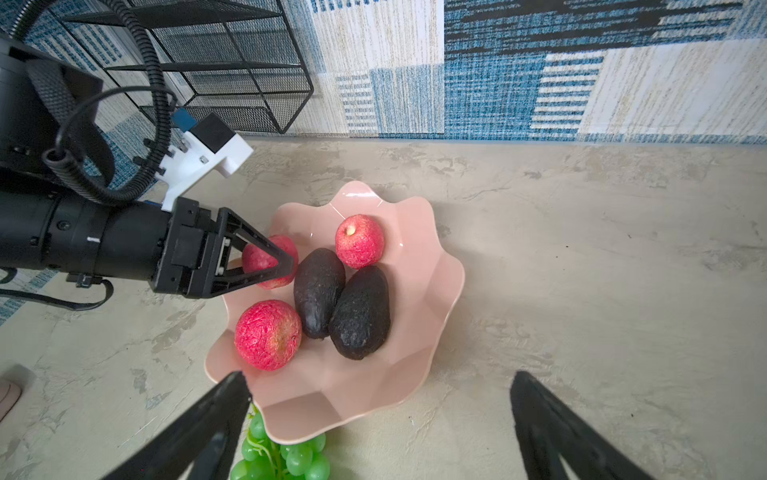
The width across the dark avocado at (360, 322) works out to 53 millimetres.
The red apple at (358, 234) has a width of 52 millimetres.
Measured from the camera, the closer of the pink fruit bowl and the red apple at (358, 234) is the pink fruit bowl.
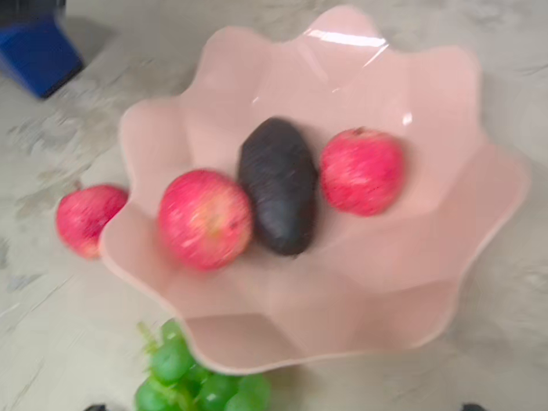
The width across the pink fruit bowl works out to 237 millimetres.
